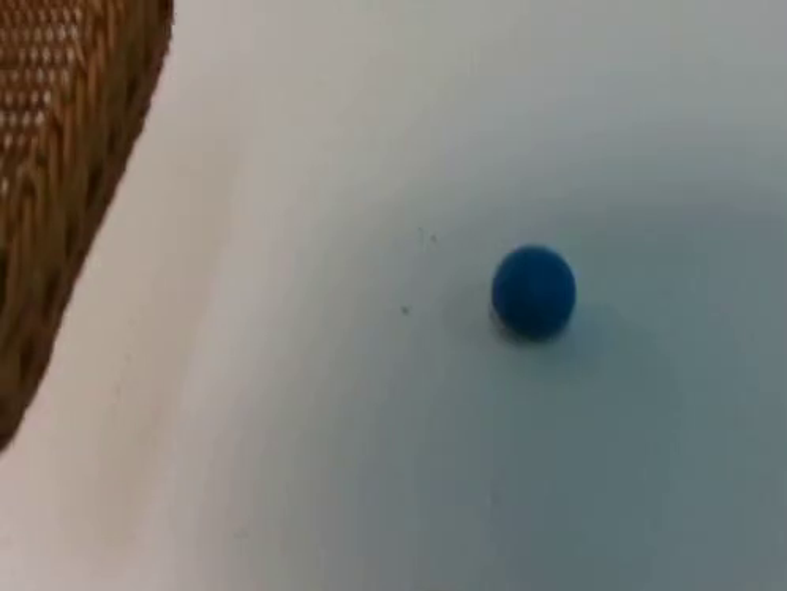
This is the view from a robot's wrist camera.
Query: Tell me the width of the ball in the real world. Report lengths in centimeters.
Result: 4.0 centimetres, roughly.
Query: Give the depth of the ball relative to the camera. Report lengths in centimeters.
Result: 44.1 centimetres or so.
